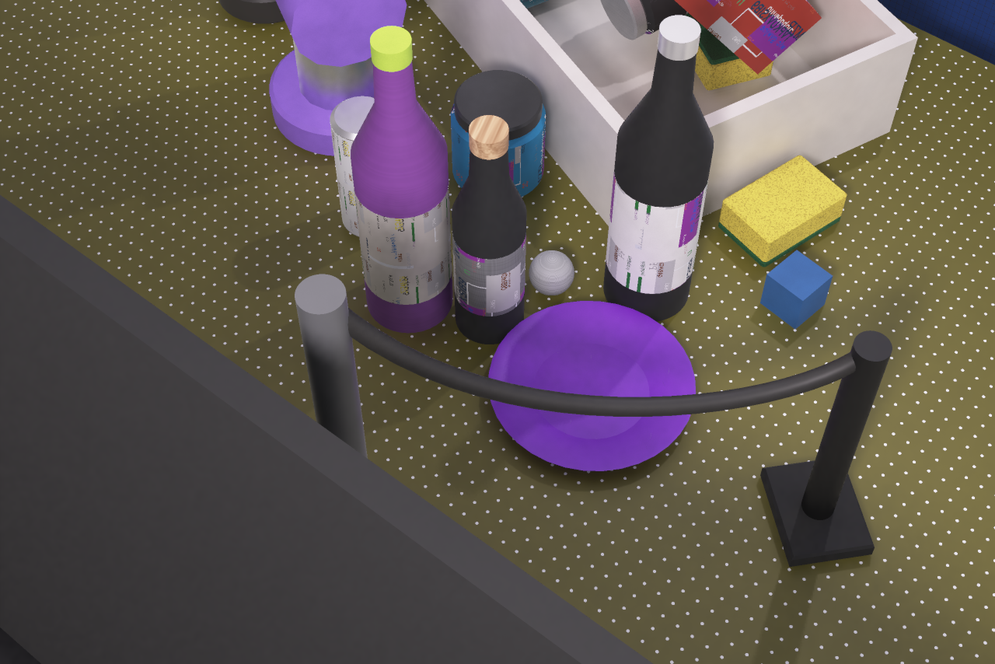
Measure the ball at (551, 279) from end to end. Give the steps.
True size ≈ 3.8 cm
Edge pixels: (551, 250), (551, 295)
Apparent size = 295 - 250 = 45 px
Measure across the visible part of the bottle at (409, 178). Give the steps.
True size ≈ 7.4 cm
Edge pixels: (353, 181), (448, 177)
Apparent size = sqrt((448 - 353)^2 + (181 - 177)^2) = 95 px
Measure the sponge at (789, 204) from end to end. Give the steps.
True size ≈ 10.3 cm
Edge pixels: (733, 240), (829, 180)
Apparent size = sqrt((829 - 733)^2 + (240 - 180)^2) = 113 px
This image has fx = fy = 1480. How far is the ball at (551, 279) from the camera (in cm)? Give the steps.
Distance = focal length * true size / apparent size = 1480 * 3.8 / 45 = 125.0 cm
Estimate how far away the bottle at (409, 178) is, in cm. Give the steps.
Distance = focal length * true size / apparent size = 1480 * 7.4 / 95 = 115.3 cm
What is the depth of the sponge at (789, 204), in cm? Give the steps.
Distance = focal length * true size / apparent size = 1480 * 10.3 / 113 = 134.9 cm
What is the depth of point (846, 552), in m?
1.143
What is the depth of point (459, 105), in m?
1.318
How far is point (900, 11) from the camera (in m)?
1.715
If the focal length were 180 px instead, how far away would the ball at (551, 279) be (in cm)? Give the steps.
Distance = focal length * true size / apparent size = 180 * 3.8 / 45 = 15.2 cm
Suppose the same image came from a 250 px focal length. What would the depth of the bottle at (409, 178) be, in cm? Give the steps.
Distance = focal length * true size / apparent size = 250 * 7.4 / 95 = 19.5 cm
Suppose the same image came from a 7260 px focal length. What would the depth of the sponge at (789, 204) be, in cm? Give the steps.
Distance = focal length * true size / apparent size = 7260 * 10.3 / 113 = 661.8 cm
